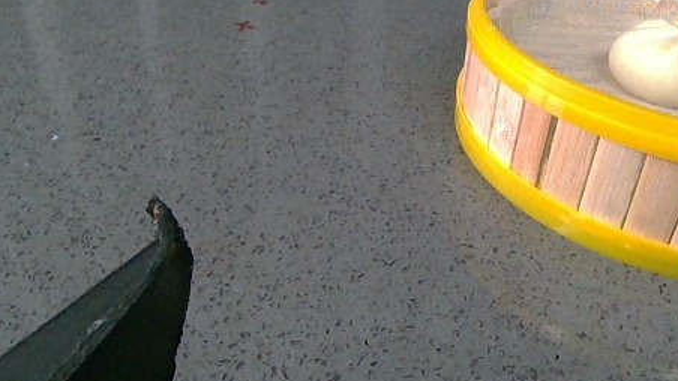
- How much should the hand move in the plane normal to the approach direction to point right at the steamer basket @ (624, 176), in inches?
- You'd move 3.2 in to the right and 2.3 in down.
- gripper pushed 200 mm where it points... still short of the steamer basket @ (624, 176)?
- no
